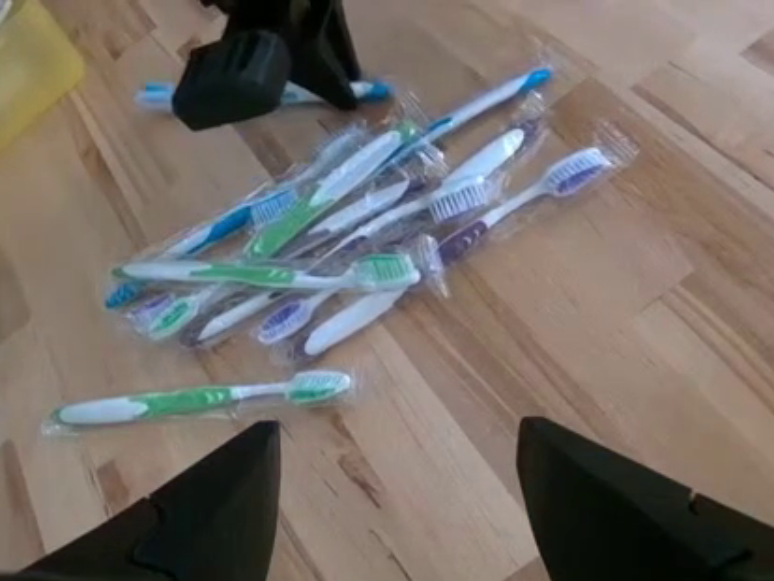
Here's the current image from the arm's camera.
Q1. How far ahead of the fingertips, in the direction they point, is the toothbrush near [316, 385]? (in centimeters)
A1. Estimated 17.5cm.

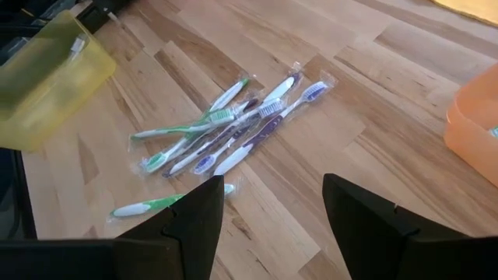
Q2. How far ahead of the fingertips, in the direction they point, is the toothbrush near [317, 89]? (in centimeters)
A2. Estimated 21.6cm.

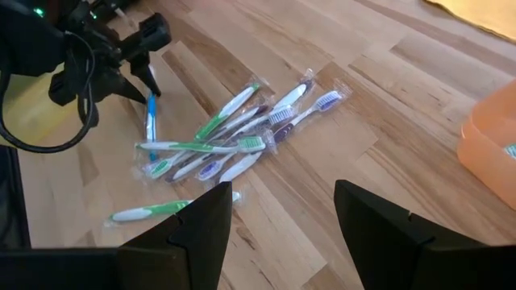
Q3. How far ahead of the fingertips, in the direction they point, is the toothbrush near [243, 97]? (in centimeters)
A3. Estimated 25.8cm.

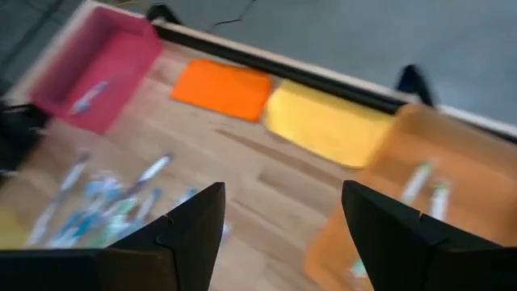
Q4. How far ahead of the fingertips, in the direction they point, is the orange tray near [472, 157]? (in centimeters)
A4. Estimated 21.5cm.

